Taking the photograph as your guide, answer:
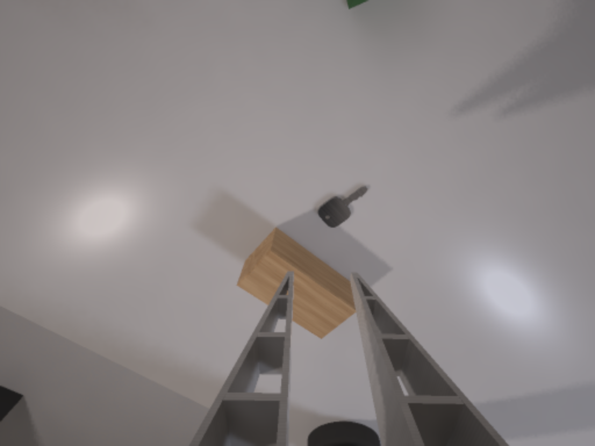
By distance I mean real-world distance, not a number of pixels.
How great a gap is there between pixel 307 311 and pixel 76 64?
22.2 centimetres

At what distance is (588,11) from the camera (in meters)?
0.153

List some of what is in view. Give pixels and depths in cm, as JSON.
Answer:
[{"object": "block", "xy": [313, 282], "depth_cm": 20.2}, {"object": "key", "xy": [338, 208], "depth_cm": 20.8}]

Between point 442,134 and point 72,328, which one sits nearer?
point 442,134

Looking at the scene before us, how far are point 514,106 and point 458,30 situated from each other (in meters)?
0.059

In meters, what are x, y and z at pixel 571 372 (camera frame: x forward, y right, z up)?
(0.283, 0.273, -0.149)

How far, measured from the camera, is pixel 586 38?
15.9 cm

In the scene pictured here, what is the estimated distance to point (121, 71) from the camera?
0.575ft

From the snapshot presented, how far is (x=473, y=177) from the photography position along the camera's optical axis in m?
0.197

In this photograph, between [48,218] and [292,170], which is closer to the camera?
[292,170]

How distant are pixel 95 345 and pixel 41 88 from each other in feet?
0.796

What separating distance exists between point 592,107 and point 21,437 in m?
2.767

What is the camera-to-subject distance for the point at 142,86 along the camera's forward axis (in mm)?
179

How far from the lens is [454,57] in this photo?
0.165 m

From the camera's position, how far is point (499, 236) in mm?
217

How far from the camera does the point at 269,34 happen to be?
164mm

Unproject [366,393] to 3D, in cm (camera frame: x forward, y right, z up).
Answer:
(31.0, 7.6, -18.6)

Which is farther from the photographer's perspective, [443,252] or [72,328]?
[72,328]
